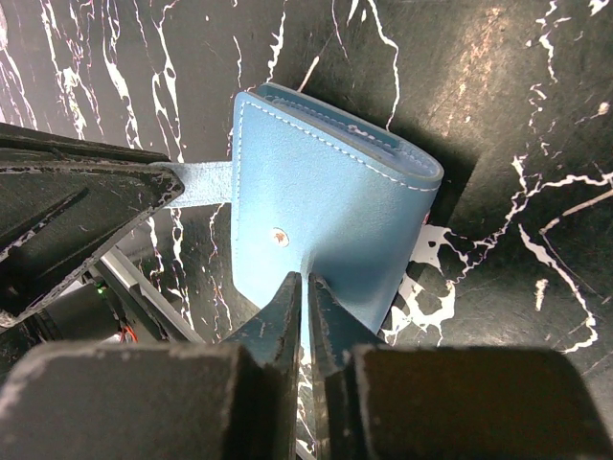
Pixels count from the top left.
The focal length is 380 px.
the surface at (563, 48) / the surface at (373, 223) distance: 6 centimeters.
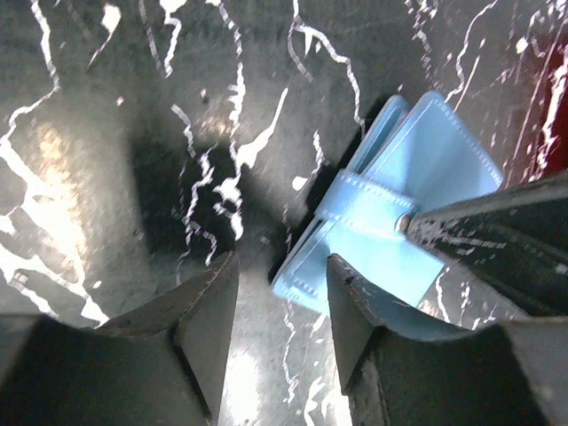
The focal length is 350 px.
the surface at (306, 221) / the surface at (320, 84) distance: 6 centimeters.
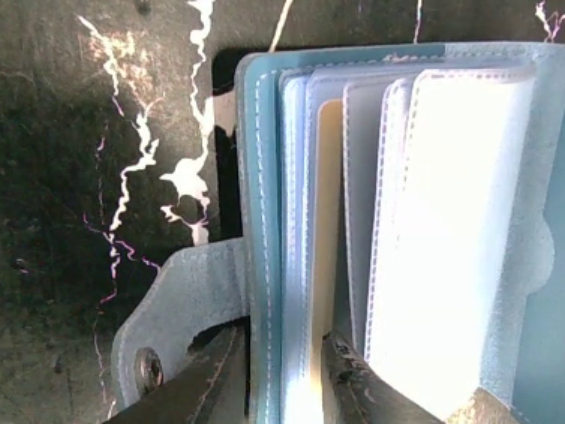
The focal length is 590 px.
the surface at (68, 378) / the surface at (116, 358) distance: 2 centimeters.
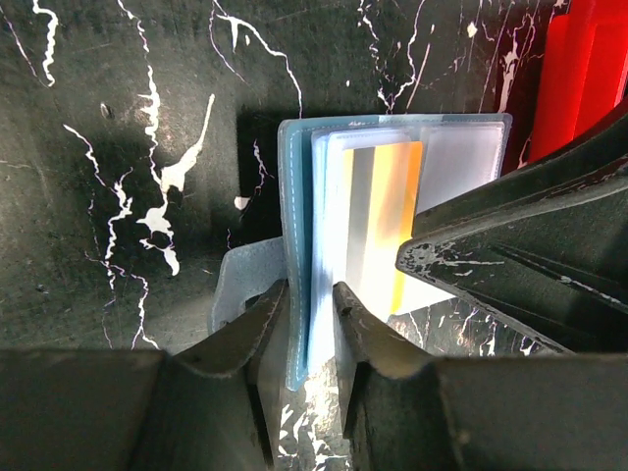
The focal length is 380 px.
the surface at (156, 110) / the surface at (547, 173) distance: 14 centimeters.
